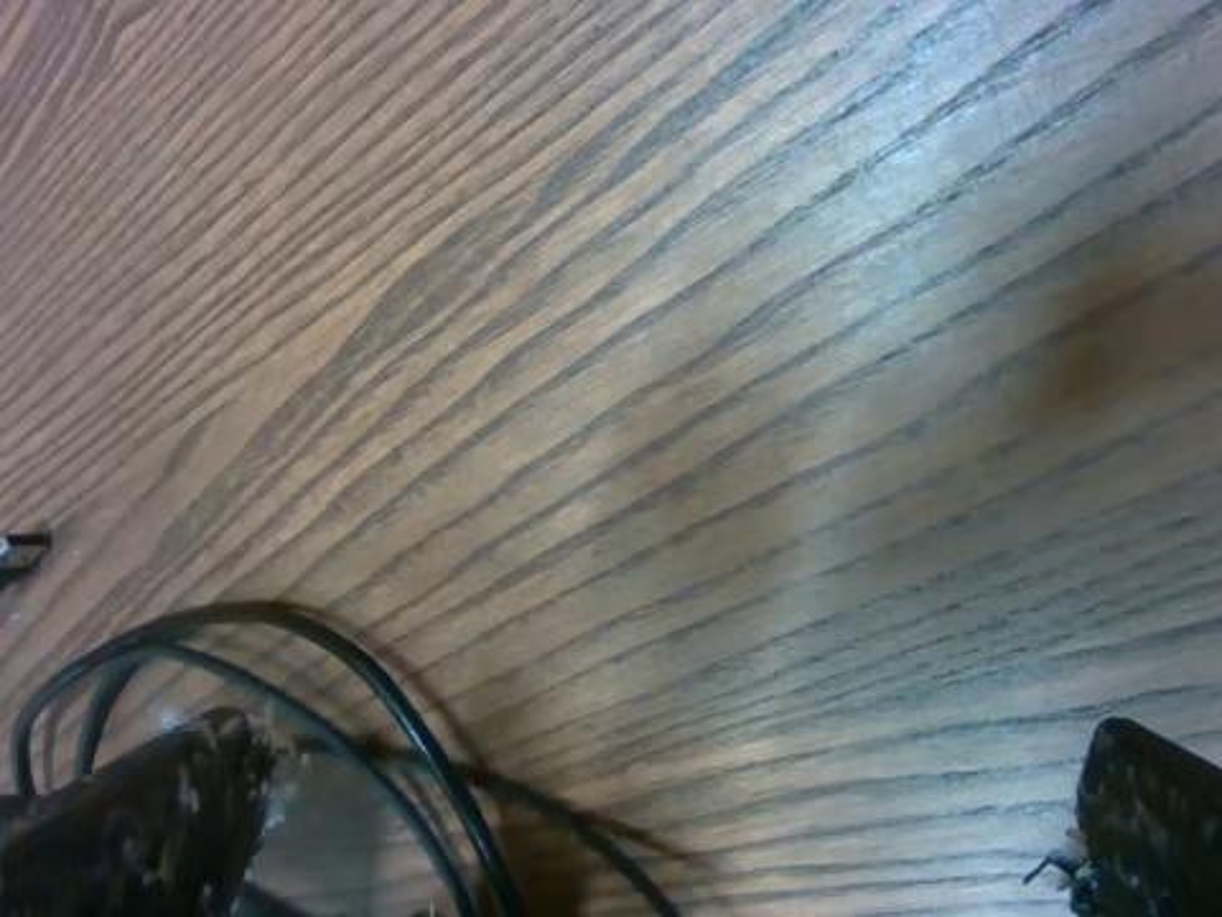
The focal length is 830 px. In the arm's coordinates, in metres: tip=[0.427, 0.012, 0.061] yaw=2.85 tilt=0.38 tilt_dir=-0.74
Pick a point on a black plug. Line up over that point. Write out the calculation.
Black plug: pixel (16, 551)
Where the gripper would land: (808, 551)
Error right in the image ≈ -0.237 m
Error up in the image ≈ -0.032 m
Image right, in the arm's axes = (cos(yaw), sin(yaw)) = (cos(2.85), sin(2.85)) = (-0.958, 0.287)
Image up, in the arm's axes = (-sin(yaw), cos(yaw)) = (-0.287, -0.958)
Move = error right · image right + error up · image up = -0.237 · (-0.958, 0.287) + (-0.032) · (-0.287, -0.958) = (0.236, -0.037) m
New position = tip + move = (0.427, 0.012) + (0.236, -0.037) = (0.663, -0.025) m
Distance to move = √(0.236² + (-0.037)²) = 0.239 m
Lined up already (within 0.02 m)? 0.239 ≥ 0.02, so no
